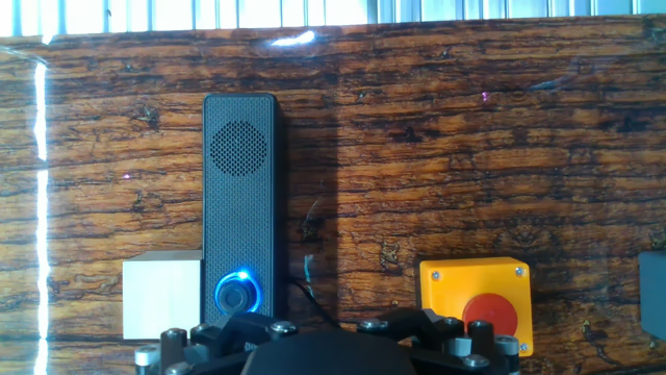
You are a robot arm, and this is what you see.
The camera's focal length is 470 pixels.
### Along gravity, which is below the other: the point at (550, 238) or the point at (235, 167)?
the point at (550, 238)

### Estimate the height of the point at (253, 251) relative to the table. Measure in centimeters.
5.8 centimeters

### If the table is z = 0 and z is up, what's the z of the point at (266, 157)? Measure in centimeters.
6.1 centimeters

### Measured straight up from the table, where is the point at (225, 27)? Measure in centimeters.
0.0 centimeters

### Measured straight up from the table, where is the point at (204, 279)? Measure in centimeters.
5.5 centimeters

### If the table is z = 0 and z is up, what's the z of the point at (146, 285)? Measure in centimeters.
5.9 centimeters

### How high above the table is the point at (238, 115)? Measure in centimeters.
5.9 centimeters

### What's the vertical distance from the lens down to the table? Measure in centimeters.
42.8 centimeters

